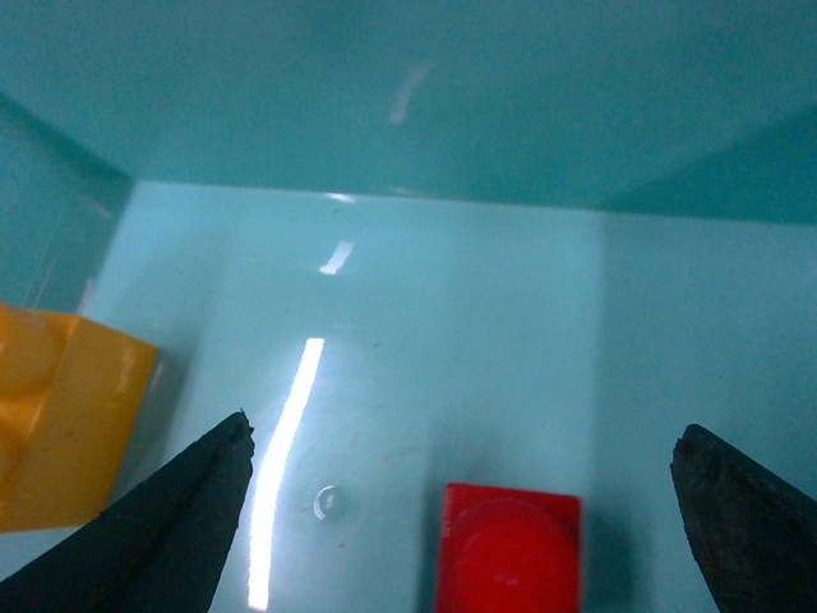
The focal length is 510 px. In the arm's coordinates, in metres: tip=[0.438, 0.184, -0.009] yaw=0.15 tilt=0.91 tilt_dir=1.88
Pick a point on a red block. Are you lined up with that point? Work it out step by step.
Red block: at (509, 548)
Where the gripper would land if lowered vertically: (484, 462)
Error right in the image ~ 0.008 m
Error up in the image ~ -0.020 m
Image right, in the arm's axes = (cos(yaw), sin(yaw)) = (cos(0.15), sin(0.15)) = (0.989, 0.149)
Image up, in the arm's axes = (-sin(yaw), cos(yaw)) = (-0.149, 0.989)
Move = error right * image right + error up * image up = 0.008 * (0.989, 0.149) + (-0.020) * (-0.149, 0.989) = (0.011, -0.019) m
Goal = tip + move = (0.438, 0.184) + (0.011, -0.019) = (0.449, 0.165) m
Length of the move = sqrt(0.011**2 + (-0.019)**2) = 0.022 m
Lined up (within 0.02 m)? 0.022 >= 0.02, so no
